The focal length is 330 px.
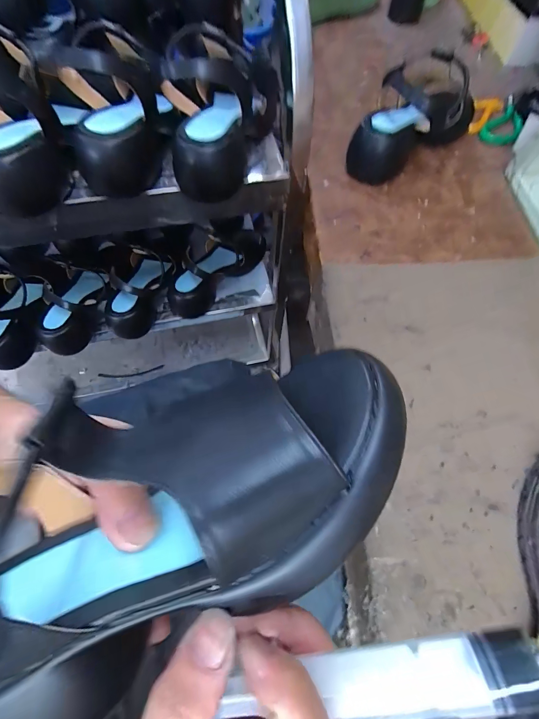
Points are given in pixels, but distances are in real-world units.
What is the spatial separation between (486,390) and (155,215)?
1.437 feet

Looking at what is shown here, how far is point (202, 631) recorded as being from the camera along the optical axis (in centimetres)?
12.5

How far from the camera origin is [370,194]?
1.534 ft

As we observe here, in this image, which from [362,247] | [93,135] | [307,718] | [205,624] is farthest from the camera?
[362,247]

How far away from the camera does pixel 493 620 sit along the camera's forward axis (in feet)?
0.84

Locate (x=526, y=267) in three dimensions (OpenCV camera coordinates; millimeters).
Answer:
(331, -118, 420)

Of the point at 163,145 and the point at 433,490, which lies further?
the point at 163,145

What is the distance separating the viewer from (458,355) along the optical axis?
1.177ft

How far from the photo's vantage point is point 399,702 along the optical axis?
11.4 cm

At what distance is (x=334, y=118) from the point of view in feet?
1.89

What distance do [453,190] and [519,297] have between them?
19.3cm

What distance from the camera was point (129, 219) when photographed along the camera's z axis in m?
0.41

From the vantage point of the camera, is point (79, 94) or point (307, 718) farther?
point (79, 94)

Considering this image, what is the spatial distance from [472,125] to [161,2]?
500 millimetres

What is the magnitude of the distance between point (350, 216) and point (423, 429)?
0.956ft

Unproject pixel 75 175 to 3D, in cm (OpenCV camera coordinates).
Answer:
(-24.2, -23.0, 40.9)

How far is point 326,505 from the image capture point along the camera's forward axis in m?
0.13

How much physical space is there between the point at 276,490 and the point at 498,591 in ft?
0.88

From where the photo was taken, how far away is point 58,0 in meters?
0.46

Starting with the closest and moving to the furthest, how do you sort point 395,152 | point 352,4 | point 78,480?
point 78,480 < point 395,152 < point 352,4

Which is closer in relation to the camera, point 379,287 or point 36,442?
point 36,442

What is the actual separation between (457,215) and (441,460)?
34.1cm

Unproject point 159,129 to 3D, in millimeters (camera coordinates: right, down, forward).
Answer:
(-136, -287, 407)
